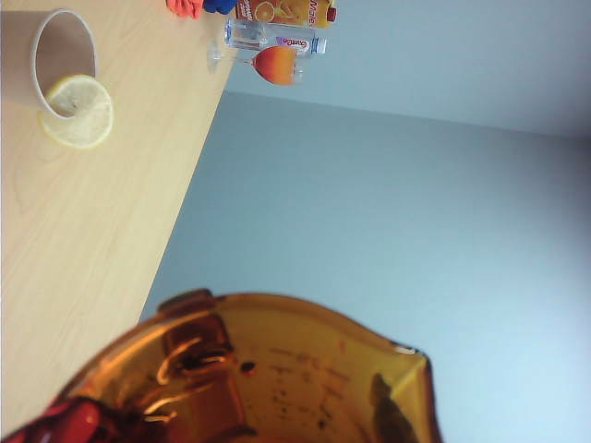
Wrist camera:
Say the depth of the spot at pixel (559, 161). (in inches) 91.8 in.
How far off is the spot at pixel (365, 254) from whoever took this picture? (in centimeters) 191.9 cm.
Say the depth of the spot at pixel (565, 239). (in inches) 80.4 in.
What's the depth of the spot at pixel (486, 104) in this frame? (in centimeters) 233.5 cm.
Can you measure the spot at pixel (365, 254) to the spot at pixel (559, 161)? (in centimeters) 129.7 cm.
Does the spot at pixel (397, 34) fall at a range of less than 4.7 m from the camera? Yep.
